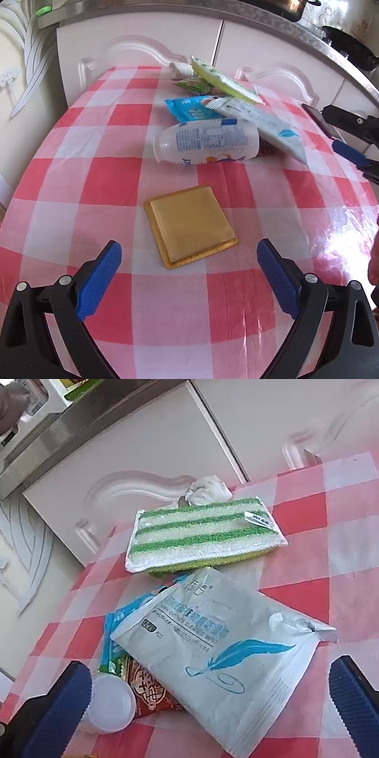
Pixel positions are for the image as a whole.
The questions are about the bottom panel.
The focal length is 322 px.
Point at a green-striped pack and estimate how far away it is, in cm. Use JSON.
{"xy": [204, 534], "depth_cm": 26.8}
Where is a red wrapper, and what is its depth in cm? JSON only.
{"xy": [151, 689], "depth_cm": 20.5}
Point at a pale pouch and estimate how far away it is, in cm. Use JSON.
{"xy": [220, 647], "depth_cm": 18.8}
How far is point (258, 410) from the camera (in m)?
0.330
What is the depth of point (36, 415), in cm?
39.0
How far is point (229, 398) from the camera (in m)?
0.327
